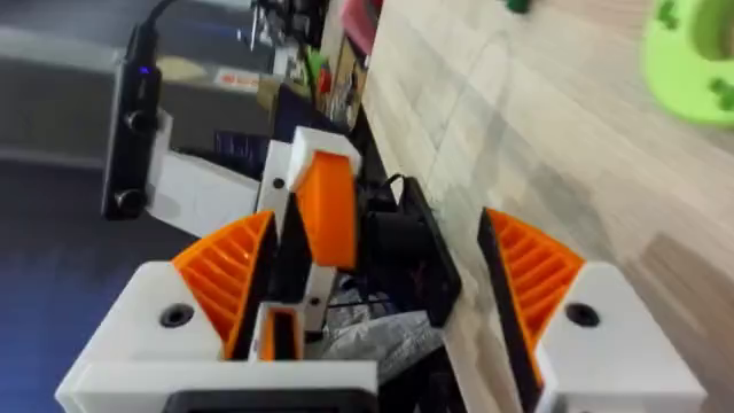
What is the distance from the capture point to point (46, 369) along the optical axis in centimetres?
131.6

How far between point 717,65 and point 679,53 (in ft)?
0.064

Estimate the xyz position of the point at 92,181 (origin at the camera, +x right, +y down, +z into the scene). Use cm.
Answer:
(-115.0, -7.7, 172.2)

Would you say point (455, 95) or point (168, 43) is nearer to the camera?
point (455, 95)

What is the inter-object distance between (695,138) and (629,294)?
9.0cm

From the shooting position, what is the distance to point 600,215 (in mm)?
247

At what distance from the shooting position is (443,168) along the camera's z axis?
0.456 meters

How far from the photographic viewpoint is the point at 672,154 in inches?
8.13

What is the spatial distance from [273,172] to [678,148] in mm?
225

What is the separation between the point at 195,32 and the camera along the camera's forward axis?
222.2 cm

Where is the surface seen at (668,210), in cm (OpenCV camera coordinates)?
(14.6, 0.5, 20.6)

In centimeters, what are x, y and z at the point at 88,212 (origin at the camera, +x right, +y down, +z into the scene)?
(-111.5, 4.8, 165.0)

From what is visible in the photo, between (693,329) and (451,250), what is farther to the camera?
(451,250)

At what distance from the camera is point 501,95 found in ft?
1.167

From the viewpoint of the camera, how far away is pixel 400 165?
58.2 centimetres

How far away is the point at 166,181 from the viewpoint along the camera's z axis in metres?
0.323

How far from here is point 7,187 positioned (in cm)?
160.9

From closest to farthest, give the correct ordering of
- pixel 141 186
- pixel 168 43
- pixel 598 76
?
pixel 598 76 → pixel 141 186 → pixel 168 43

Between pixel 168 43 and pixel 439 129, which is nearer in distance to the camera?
pixel 439 129

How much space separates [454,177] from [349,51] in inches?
38.64

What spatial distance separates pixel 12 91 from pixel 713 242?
7.077ft

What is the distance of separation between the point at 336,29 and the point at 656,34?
4.986 feet

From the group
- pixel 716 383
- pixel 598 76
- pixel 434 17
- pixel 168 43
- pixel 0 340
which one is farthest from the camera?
pixel 168 43
